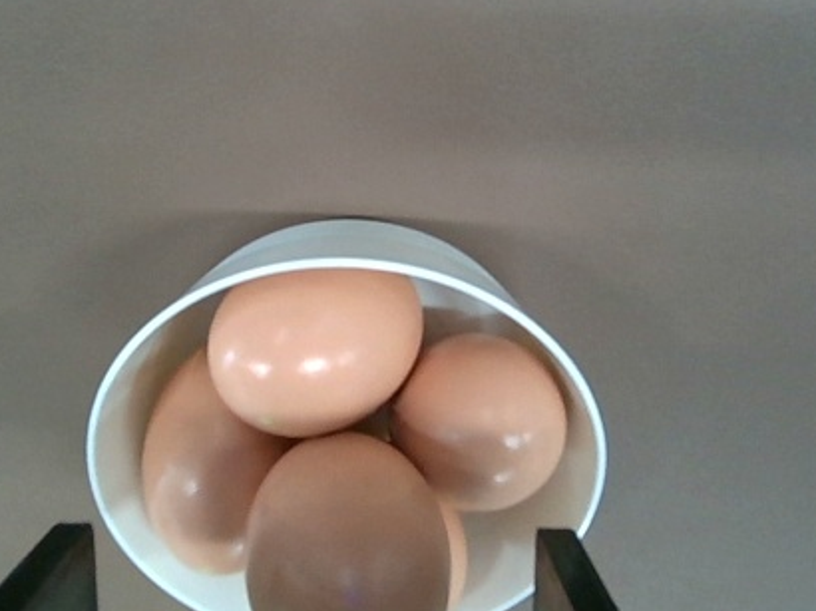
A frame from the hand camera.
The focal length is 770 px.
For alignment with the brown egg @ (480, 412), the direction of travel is right.
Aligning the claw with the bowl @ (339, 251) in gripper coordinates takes 0.4 centimetres to the right and 6.2 centimetres up.
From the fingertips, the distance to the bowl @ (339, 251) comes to 6.3 centimetres.
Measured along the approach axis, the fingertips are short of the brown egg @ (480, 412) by 1.3 centimetres.
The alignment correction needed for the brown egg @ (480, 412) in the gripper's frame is 3.5 centimetres to the right and 2.5 centimetres up.
